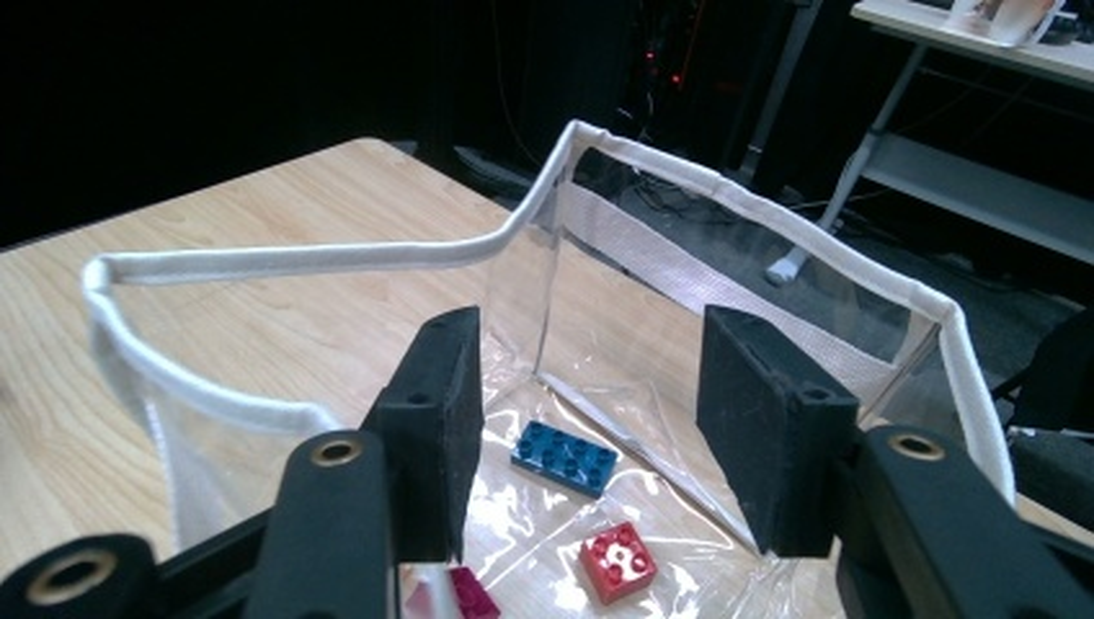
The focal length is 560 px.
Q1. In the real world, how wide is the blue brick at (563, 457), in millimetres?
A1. Around 31 millimetres

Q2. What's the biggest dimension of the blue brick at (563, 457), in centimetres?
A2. Around 6.4 centimetres

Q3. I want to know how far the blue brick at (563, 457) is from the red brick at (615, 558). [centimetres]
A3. Around 7.2 centimetres

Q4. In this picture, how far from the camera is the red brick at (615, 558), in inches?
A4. Around 12.2 inches

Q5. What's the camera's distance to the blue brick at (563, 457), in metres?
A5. Around 0.361 metres

